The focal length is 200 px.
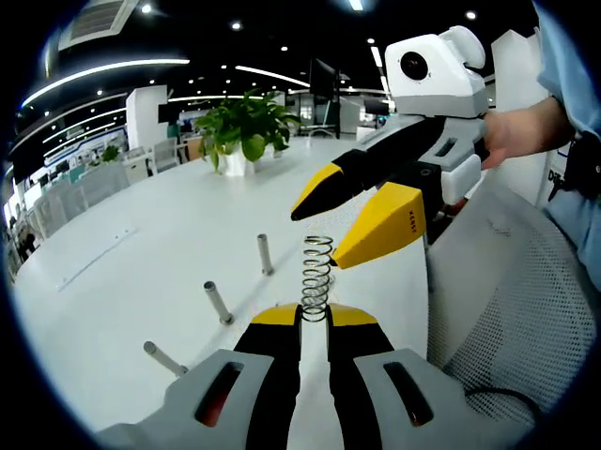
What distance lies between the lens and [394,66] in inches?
4.25

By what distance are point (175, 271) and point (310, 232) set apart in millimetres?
234

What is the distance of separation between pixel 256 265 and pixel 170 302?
13.4 cm

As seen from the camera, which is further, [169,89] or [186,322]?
[169,89]

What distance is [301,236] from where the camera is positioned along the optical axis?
1.089 feet

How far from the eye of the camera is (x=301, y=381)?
0.130m

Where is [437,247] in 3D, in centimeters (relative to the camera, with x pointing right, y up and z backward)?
(20.4, -4.4, -26.6)

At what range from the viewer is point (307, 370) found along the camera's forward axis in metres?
0.139

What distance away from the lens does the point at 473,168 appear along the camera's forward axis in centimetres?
7.6

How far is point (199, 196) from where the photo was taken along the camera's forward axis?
507 millimetres

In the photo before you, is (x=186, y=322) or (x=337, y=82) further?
(x=337, y=82)

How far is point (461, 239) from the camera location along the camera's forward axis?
0.698ft

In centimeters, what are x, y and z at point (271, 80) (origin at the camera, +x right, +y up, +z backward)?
(-111.6, 425.5, -493.7)

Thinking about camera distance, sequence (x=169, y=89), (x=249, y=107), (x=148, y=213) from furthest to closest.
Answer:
(x=169, y=89), (x=249, y=107), (x=148, y=213)

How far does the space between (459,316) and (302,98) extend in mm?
6446

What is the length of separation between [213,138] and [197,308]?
57.0 centimetres

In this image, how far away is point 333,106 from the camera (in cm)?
165.4

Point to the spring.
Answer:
[316,274]
